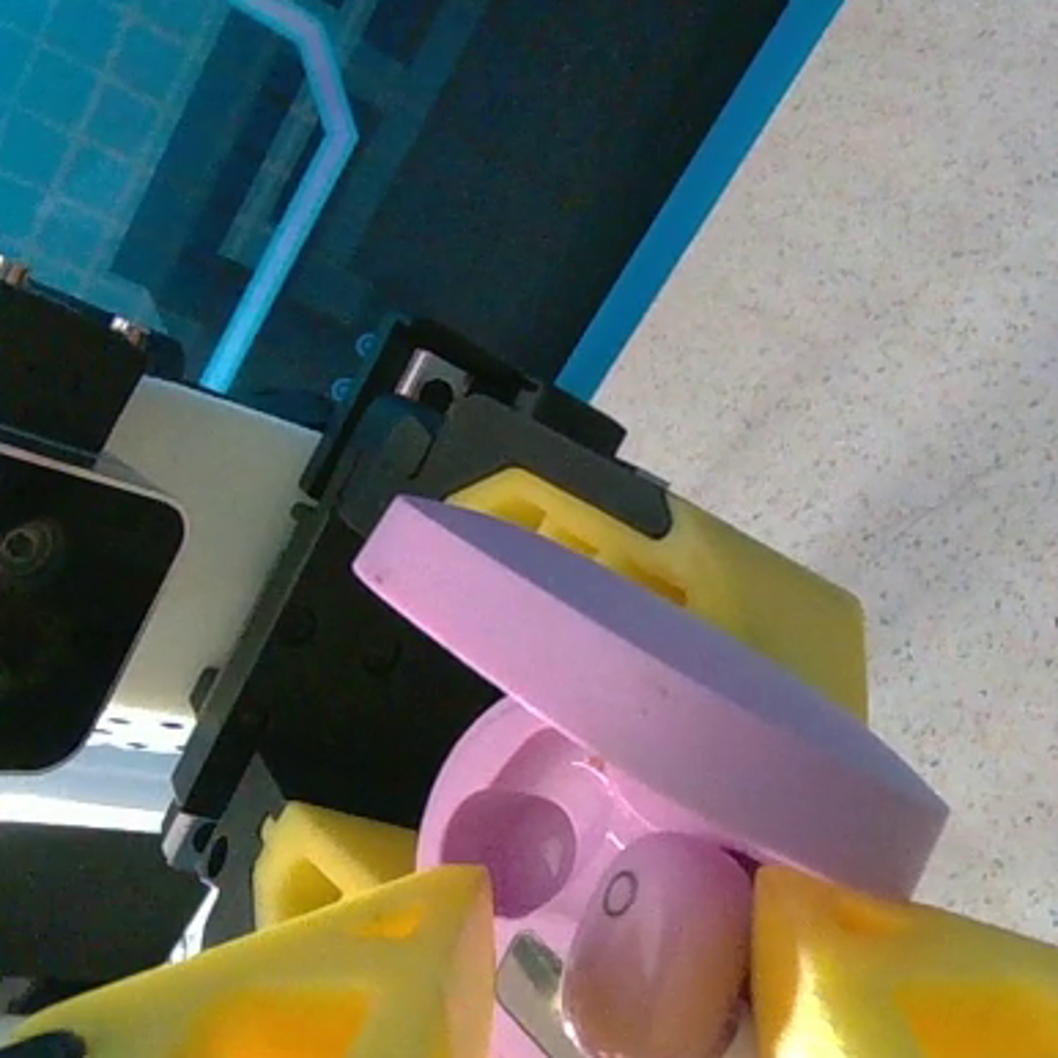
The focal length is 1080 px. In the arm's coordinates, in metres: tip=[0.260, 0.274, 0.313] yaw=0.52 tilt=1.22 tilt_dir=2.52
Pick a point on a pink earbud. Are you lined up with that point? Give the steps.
Pink earbud: at (661, 963)
Going straight down, the gripper lands at: (628, 919)
Offset right in the picture ≈ 0.002 m
Offset up in the picture ≈ -0.004 m
Picture right, in the arm's axes = (cos(yaw), sin(yaw)) = (cos(0.52), sin(0.52)) = (0.868, 0.497)
Picture up, in the arm's axes = (-sin(yaw), cos(yaw)) = (-0.497, 0.868)
Move = offset right × picture right + offset up × picture up = 0.002 × (0.868, 0.497) + (-0.004) × (-0.497, 0.868) = (0.004, -0.002) m
New position = tip + move = (0.260, 0.274) + (0.004, -0.002) = (0.264, 0.272) m
Length of the move = √(0.004² + (-0.002)²) = 0.004 m
Lined up (within 0.02 m)? 0.004 < 0.02, so yes
